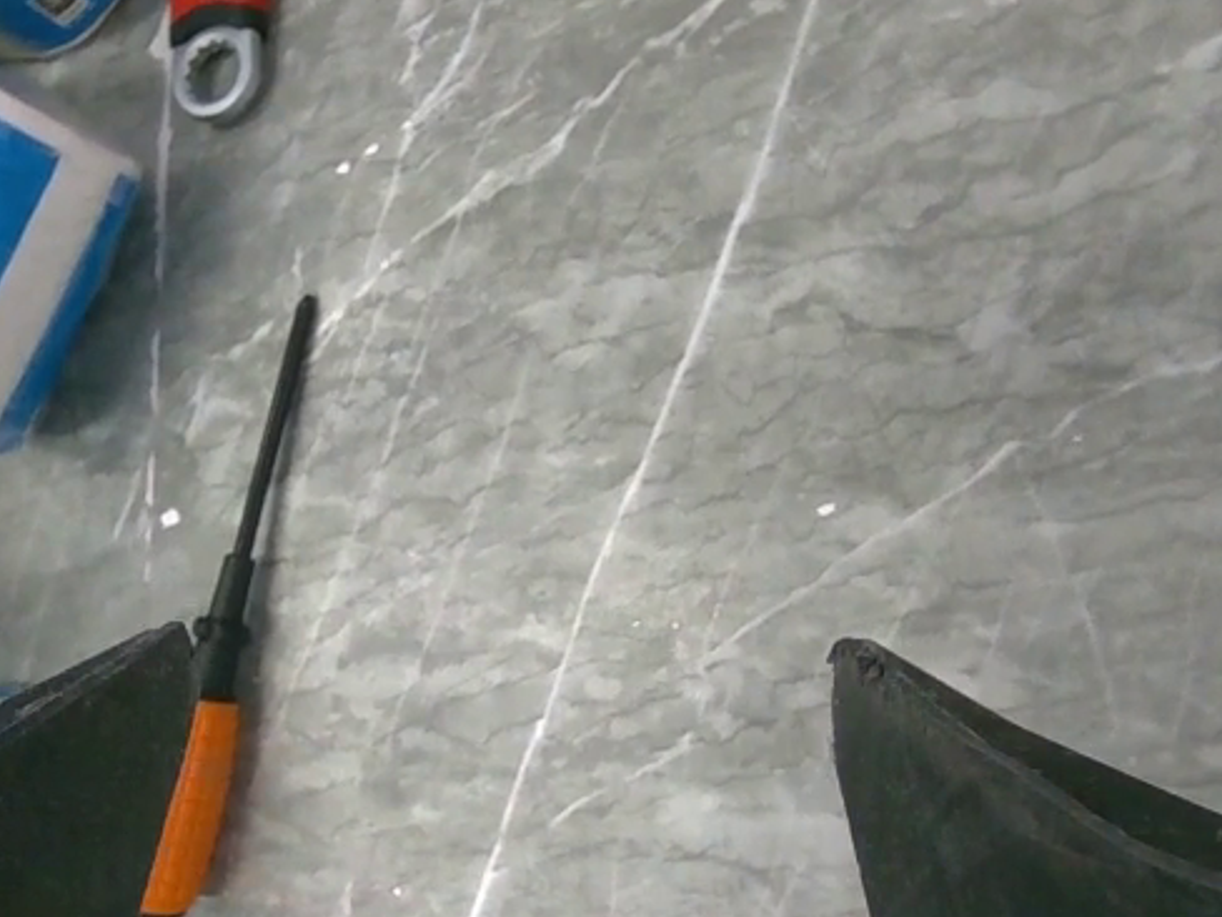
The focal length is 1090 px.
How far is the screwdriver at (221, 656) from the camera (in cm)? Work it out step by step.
Physical size ≈ 15.5 cm
Edge pixels: (172, 915), (273, 391)
Size in the image = sqrt((273 - 172)^2 + (915 - 391)^2) = 534 px
Distance = focal length * physical size / size in the image = 1090 * 15.5 / 534 = 31.6 cm
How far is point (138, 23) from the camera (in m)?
0.369
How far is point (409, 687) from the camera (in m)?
0.308
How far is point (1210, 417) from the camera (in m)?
0.242
